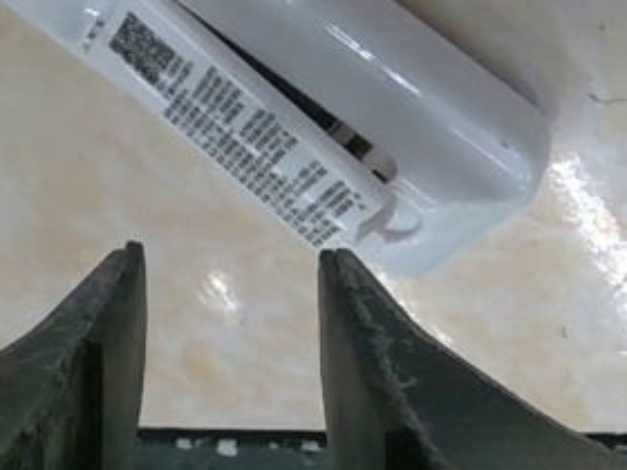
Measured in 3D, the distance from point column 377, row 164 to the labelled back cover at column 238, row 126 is 24 mm.
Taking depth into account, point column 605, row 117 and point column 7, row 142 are 145 mm apart.
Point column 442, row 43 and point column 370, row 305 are 58 mm apart.
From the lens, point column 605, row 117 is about 167 mm away.
